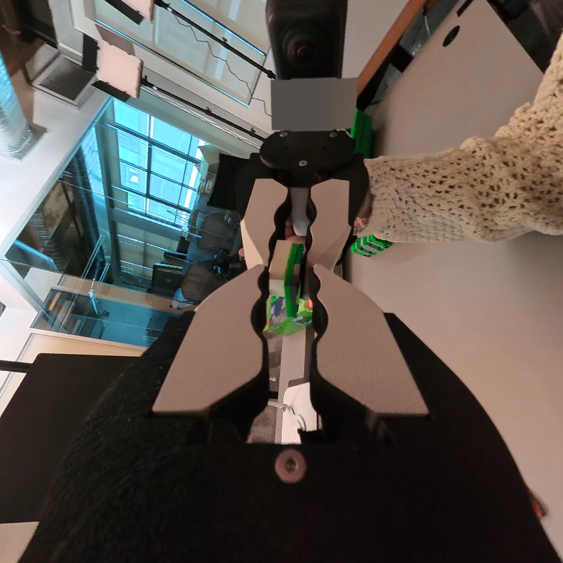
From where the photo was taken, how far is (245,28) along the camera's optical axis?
3326mm

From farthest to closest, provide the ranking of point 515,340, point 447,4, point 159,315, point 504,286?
point 159,315 > point 447,4 > point 504,286 > point 515,340

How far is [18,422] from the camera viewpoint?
49.9cm

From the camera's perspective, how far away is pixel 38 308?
10.435ft

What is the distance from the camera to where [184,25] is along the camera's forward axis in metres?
3.338

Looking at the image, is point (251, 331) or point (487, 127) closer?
point (251, 331)

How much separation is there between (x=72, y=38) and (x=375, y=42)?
4.466 metres

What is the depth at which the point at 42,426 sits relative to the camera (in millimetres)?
499

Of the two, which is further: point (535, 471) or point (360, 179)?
point (535, 471)

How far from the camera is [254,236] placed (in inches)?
6.45

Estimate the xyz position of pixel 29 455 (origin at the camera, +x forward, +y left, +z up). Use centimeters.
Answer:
(46.9, 45.2, -31.3)

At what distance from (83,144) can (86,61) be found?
2835mm

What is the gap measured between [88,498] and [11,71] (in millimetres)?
4582

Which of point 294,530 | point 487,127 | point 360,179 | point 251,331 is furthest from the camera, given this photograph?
point 487,127

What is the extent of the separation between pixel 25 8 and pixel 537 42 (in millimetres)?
4906

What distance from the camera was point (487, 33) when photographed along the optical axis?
1.476ft

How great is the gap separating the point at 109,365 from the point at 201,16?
4363 millimetres

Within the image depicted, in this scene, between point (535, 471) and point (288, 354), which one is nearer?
point (535, 471)

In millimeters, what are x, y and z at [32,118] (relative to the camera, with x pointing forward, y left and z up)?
(2822, 2611, 1705)

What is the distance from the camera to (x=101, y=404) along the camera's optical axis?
64 millimetres

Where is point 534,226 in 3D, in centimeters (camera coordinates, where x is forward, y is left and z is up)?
(24.8, -24.8, 5.3)

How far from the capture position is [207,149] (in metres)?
4.117

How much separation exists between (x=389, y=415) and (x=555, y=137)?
0.958 ft
